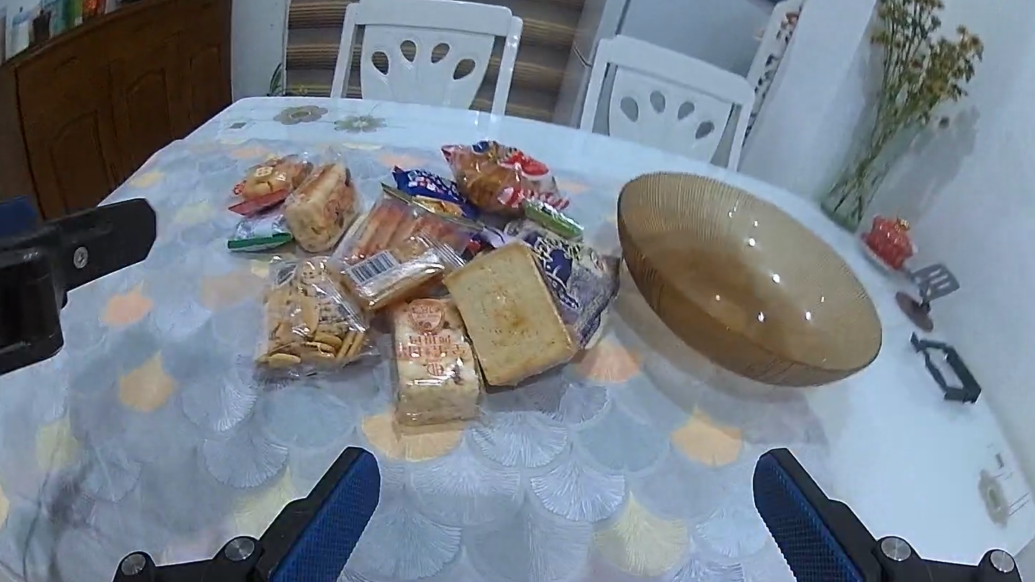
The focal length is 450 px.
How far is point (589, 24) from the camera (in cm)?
120.4
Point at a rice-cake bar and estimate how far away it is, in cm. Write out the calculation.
Location: (434, 362)
Opposite edges: (395, 363), (476, 360)
Apparent size = sqrt((476 - 395)**2 + (363 - 360)**2) = 81 px
True size ~ 4.6 cm
Depth = focal length * true size / apparent size = 450 * 4.6 / 81 = 25.6 cm
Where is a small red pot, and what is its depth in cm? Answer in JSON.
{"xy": [889, 237], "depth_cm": 62.4}
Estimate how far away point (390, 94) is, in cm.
76.0
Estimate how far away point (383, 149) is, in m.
0.492
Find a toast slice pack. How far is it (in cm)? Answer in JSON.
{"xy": [510, 311], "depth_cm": 25.7}
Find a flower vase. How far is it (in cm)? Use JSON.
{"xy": [864, 190], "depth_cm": 71.3}
